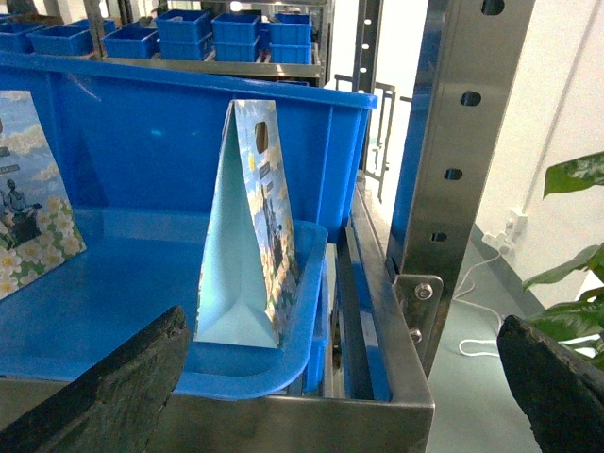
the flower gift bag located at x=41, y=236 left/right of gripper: left
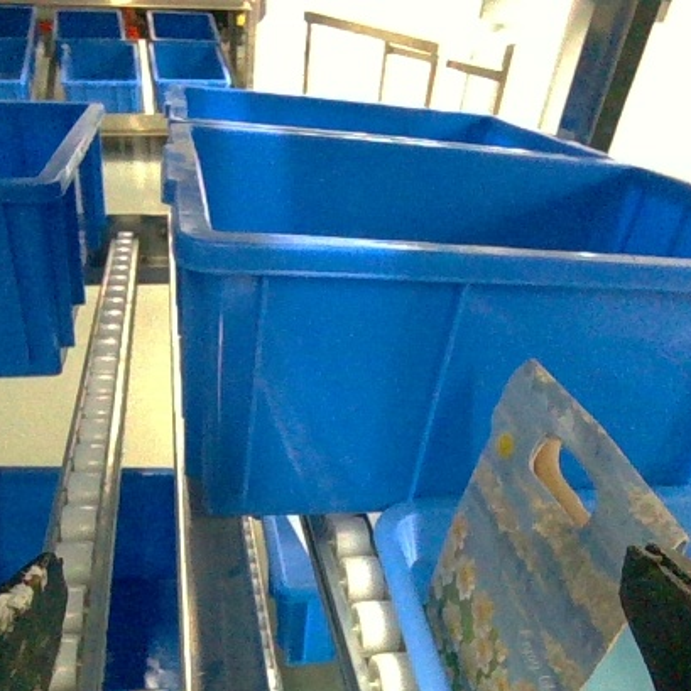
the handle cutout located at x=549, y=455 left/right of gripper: right
